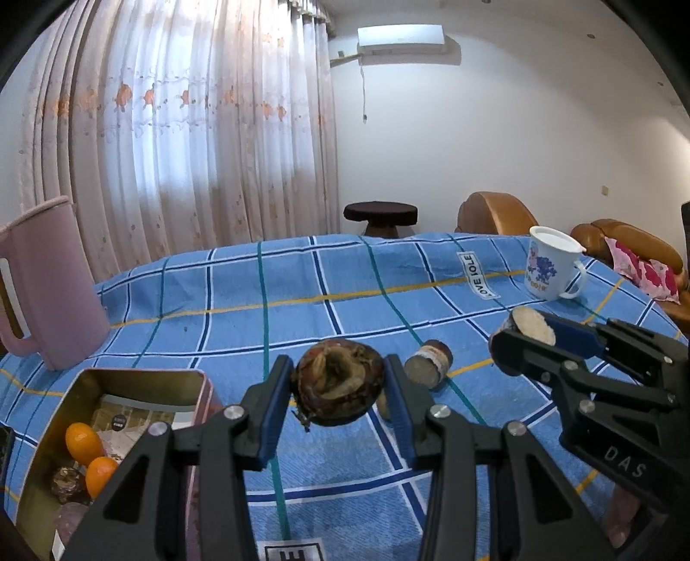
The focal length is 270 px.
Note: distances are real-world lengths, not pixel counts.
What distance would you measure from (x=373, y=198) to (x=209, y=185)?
1.667 meters

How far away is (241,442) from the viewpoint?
6.7 cm

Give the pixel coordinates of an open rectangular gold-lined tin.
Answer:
[56, 414]

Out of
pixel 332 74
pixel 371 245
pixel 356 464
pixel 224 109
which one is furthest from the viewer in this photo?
pixel 332 74

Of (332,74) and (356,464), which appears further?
(332,74)

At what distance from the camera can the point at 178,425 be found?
0.165 meters

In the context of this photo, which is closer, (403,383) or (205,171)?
(403,383)

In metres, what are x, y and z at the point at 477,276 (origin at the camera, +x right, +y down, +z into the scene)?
(0.216, -0.028, 0.366)

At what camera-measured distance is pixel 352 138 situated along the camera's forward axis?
2185 mm

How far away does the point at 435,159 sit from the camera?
81.72 inches

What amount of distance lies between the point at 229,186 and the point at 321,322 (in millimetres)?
1198

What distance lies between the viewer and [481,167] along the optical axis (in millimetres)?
1960

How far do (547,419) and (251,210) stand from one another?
60.67 inches

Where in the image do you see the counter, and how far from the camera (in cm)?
(301, 311), 31.7 cm

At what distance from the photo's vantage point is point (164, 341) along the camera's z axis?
0.869 feet

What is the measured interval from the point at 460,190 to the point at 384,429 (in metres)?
2.488

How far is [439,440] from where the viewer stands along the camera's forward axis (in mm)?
67

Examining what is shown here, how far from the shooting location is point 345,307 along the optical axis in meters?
0.321

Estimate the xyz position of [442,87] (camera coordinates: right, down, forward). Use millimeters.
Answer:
(957, -1893, 1710)

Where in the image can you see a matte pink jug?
(51, 284)
